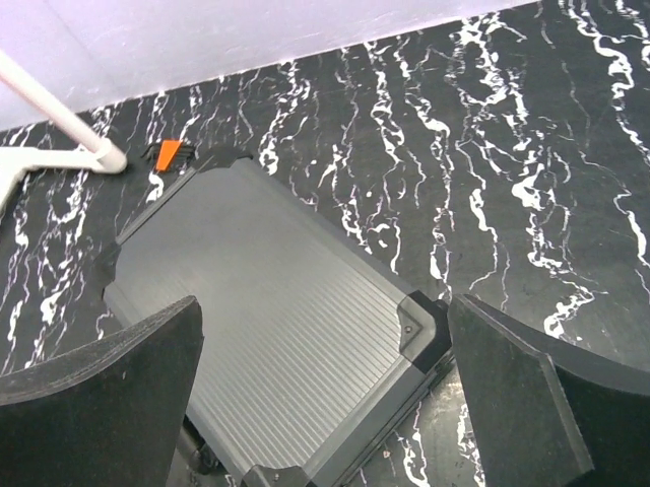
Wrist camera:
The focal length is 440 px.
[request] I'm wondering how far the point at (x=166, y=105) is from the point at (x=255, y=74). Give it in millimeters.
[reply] 150
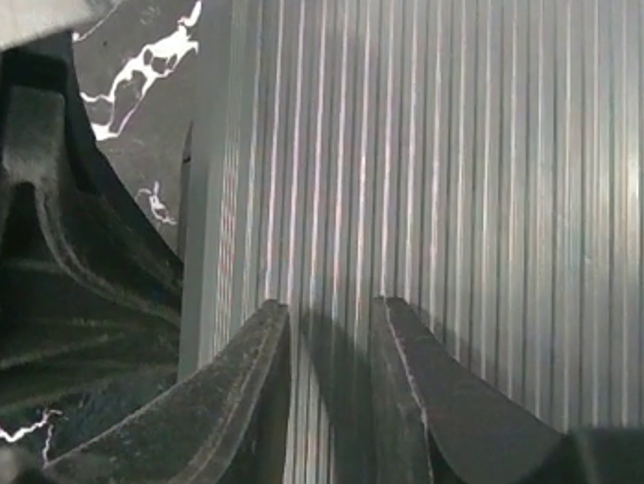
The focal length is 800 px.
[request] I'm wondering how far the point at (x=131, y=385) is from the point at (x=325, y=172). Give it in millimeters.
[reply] 163
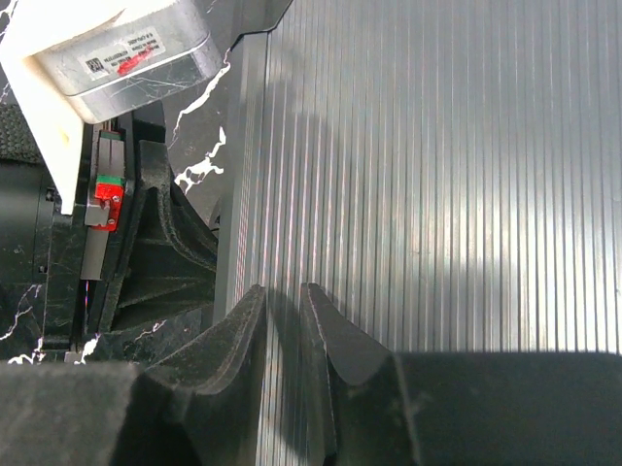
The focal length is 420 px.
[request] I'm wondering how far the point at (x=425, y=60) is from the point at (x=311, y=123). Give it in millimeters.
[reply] 46
